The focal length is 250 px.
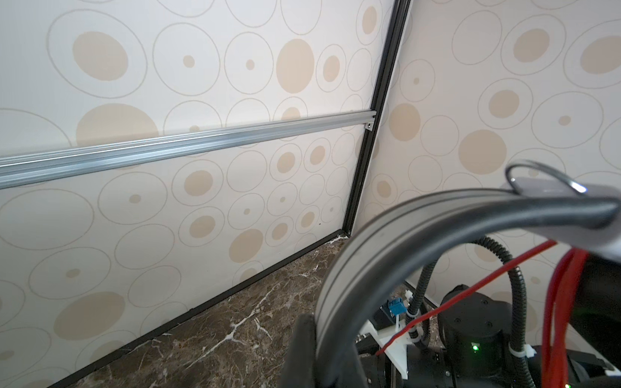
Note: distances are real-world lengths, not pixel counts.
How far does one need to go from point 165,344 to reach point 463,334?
61.1cm

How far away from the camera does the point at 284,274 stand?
30.46 inches

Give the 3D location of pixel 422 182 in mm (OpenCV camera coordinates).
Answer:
(340, -32, 744)

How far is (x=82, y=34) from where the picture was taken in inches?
12.94

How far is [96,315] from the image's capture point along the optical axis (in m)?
0.527

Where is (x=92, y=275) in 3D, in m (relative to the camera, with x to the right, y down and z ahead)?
(-0.403, 0.140, 0.489)

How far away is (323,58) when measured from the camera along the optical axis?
1.927 feet

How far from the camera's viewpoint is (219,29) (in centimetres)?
42.2

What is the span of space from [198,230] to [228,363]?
10.98 inches

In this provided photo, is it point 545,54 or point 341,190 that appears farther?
point 341,190

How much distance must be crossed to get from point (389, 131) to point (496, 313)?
62.0cm

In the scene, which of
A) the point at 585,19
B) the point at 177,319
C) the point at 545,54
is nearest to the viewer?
the point at 585,19

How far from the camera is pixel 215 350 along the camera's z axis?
0.588 m

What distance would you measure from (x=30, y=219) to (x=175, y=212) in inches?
7.79

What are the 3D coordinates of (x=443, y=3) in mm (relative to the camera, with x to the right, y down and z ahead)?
(327, -440, 590)

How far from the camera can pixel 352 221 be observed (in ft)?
3.271

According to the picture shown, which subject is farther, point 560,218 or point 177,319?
point 177,319

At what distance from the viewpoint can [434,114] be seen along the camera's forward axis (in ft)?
2.197

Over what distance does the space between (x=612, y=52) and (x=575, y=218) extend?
634 mm

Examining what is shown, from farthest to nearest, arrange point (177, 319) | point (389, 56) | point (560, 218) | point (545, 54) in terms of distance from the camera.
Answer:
point (389, 56) → point (177, 319) → point (545, 54) → point (560, 218)

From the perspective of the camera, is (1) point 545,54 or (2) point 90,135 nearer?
(2) point 90,135

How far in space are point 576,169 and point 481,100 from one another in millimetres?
229

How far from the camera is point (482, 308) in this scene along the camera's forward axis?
0.259 m
